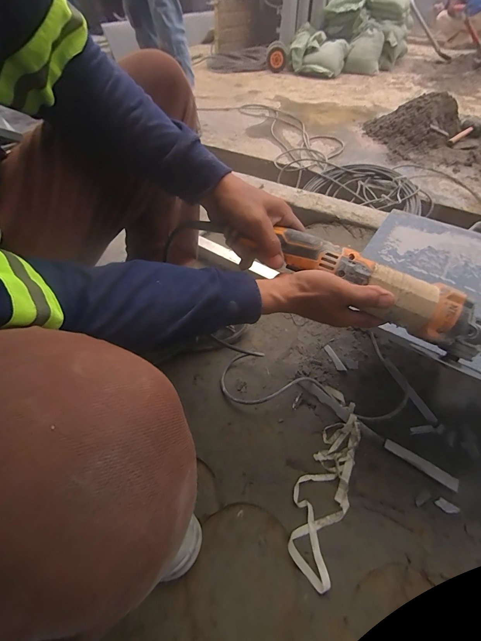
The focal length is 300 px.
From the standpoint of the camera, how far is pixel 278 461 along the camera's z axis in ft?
1.74

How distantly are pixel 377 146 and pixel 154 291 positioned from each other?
179.2 centimetres

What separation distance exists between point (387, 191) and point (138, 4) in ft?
5.06

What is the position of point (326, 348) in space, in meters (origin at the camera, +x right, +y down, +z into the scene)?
(0.201, 0.066, 0.696)

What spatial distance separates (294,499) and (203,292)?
38.7cm

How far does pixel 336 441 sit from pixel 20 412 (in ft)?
1.83

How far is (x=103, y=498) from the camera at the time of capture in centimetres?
10.5

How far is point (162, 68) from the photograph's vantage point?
1.430ft

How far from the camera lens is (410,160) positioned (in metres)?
1.45

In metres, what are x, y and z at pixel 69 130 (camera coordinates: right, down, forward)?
(-0.220, -0.244, 0.383)

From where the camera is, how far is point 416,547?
1.480 ft

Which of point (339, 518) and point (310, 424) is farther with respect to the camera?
point (310, 424)

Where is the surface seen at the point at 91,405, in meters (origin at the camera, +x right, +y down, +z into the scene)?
(-0.057, 0.032, 0.113)

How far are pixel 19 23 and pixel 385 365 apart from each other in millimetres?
744

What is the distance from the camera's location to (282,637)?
392mm

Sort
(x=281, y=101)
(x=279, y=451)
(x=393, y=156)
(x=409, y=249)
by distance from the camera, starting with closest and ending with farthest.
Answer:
1. (x=279, y=451)
2. (x=409, y=249)
3. (x=393, y=156)
4. (x=281, y=101)

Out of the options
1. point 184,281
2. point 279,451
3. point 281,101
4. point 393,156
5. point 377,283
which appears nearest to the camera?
point 184,281

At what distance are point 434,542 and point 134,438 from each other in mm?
559

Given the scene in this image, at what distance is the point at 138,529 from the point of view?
0.11 m

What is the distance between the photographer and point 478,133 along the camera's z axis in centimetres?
166.4

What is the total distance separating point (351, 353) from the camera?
2.257ft

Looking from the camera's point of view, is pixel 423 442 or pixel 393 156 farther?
pixel 393 156

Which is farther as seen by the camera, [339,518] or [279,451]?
[279,451]
